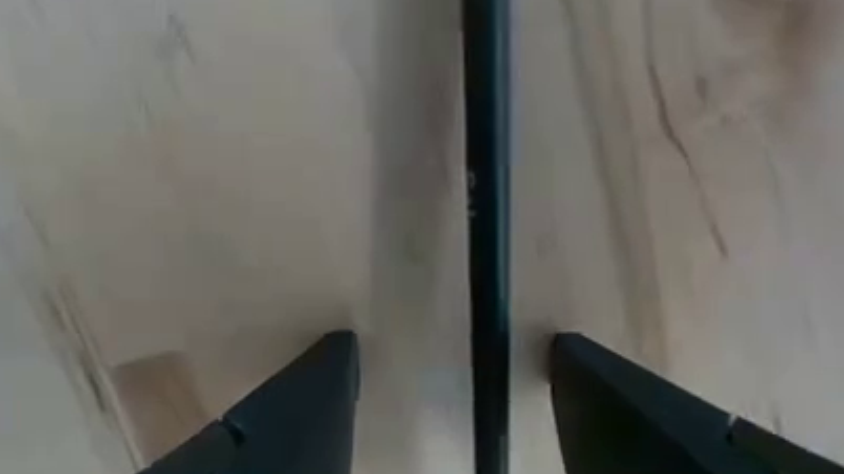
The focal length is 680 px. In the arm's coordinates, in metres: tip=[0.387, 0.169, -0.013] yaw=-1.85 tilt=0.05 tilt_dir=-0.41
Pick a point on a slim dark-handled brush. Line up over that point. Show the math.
Slim dark-handled brush: pixel (486, 342)
Going straight down, the gripper lands at: (465, 358)
Gap right in the picture ~ 0.001 m
Gap up in the picture ~ 0.008 m
Picture right, in the arm's axes = (cos(yaw), sin(yaw)) = (cos(-1.85), sin(-1.85)) = (-0.276, -0.961)
Picture up, in the arm's axes = (-sin(yaw), cos(yaw)) = (0.961, -0.276)
Move = gap right * picture right + gap up * picture up = 0.001 * (-0.276, -0.961) + 0.008 * (0.961, -0.276) = (0.007, -0.003) m
Goal = tip + move = (0.387, 0.169) + (0.007, -0.003) = (0.394, 0.166) m
Length of the move = sqrt(0.007**2 + (-0.003)**2) = 0.008 m
Lined up before moving (within 0.02 m)? 0.008 < 0.02, so yes
